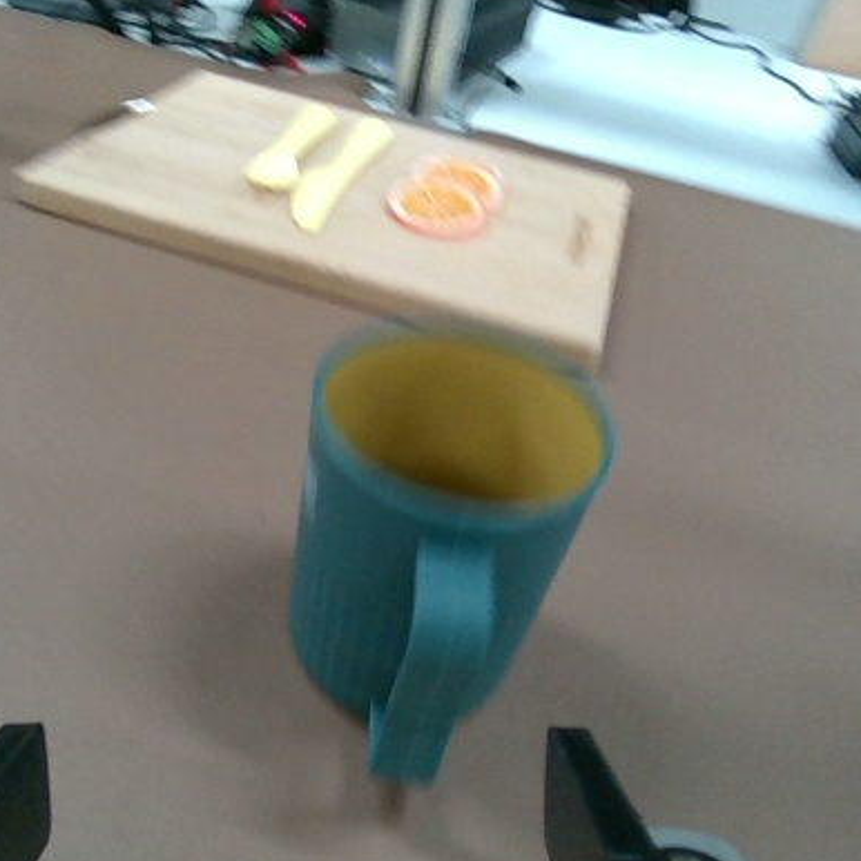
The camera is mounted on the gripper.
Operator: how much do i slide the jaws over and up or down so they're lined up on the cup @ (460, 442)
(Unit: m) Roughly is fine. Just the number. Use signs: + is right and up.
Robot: (+0.04, +0.06)
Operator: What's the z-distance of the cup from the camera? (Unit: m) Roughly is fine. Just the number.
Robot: 0.26
